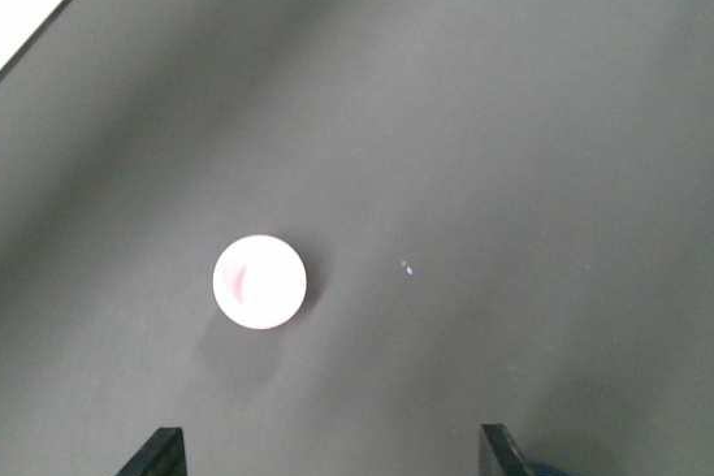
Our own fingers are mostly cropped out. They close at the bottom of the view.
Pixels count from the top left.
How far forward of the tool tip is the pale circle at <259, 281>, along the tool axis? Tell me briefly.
The pale circle at <259, 281>: 32.5 cm.
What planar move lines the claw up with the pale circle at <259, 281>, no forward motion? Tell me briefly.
About 9.3 cm to the left and 2.1 cm up.
